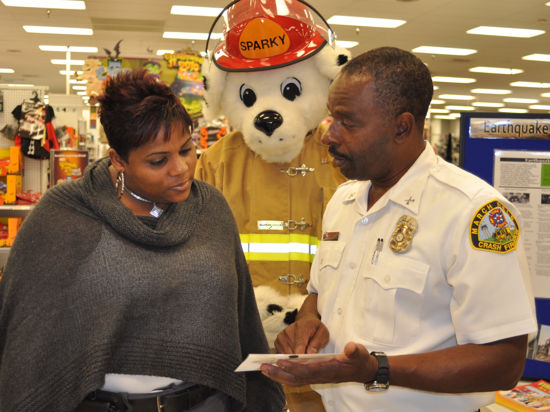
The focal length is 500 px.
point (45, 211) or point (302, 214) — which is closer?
point (45, 211)

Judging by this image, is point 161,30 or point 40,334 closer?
point 40,334

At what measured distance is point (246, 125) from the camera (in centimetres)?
236

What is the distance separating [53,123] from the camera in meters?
6.02

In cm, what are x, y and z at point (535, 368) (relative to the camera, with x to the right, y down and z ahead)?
(155, 97, 298)

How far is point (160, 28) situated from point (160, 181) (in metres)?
9.24

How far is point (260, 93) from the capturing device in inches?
97.5

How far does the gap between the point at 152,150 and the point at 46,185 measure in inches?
199

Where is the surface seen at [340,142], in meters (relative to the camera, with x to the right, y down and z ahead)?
(0.19, -0.18, 1.45)

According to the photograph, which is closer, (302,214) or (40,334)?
(40,334)

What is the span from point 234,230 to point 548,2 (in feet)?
27.5

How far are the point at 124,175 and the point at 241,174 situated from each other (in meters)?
0.91

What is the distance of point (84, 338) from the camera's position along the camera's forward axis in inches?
55.6

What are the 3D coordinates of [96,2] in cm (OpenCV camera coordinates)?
(-295, -336, 824)

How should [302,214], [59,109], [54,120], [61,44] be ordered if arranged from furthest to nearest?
1. [61,44]
2. [59,109]
3. [54,120]
4. [302,214]

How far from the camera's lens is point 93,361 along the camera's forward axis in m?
1.38

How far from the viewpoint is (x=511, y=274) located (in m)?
1.17

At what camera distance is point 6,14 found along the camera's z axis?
8.99 metres

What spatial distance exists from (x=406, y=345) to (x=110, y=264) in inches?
33.8

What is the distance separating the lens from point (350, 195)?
169cm

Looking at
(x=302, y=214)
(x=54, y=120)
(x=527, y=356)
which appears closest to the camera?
(x=302, y=214)

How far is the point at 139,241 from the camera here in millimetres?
1500

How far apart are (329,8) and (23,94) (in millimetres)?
5172
